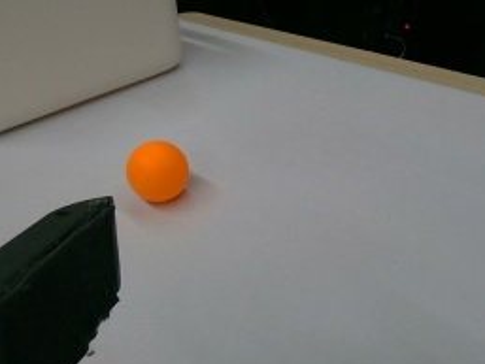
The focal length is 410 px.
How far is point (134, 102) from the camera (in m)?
0.404
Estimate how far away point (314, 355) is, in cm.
18.1
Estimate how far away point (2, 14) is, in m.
0.318
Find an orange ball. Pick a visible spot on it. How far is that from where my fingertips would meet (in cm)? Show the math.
Where the fingertips would meet: pixel (309, 202), depth: about 11.2 cm
Orange ball: pixel (155, 161), depth: about 25.6 cm
Forward = object depth - fingertip depth = 25.6 - 11.2 = 14.4 cm
Right of the fingertips: about -8.4 cm
Down from the fingertips: about -1.8 cm
Distance = sqrt(forward^2 + right^2 + down^2) = sqrt(14.4^2 + (-8.4)^2 + (-1.8)^2) = 16.8 cm
